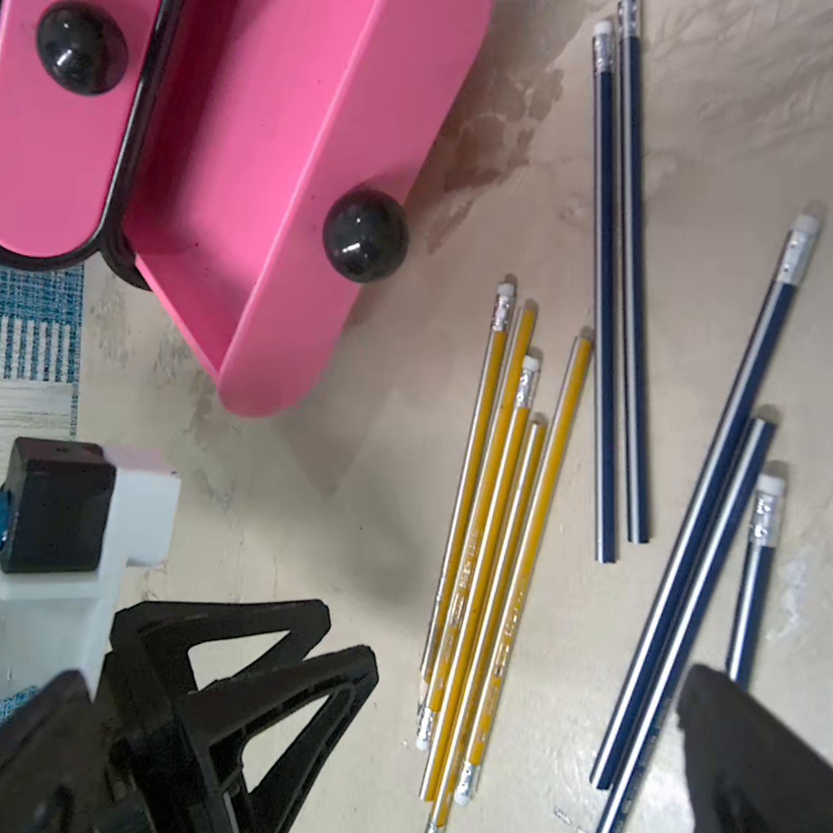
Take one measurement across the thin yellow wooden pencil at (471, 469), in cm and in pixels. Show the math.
True size ≈ 18.6 cm
Endpoints: (424, 706), (510, 281)
Size in pixels = √((510 - 424)² + (706 - 281)²) = 434 px
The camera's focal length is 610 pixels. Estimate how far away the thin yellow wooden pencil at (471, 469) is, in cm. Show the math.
Distance from the camera = focal length · true size / size in pixels = 610 · 18.6 / 434 = 26.1 cm
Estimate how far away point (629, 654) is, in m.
0.217
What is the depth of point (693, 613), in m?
0.199
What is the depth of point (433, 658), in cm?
28.1
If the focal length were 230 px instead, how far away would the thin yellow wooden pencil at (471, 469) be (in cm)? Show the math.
Distance from the camera = focal length · true size / size in pixels = 230 · 18.6 / 434 = 9.9 cm
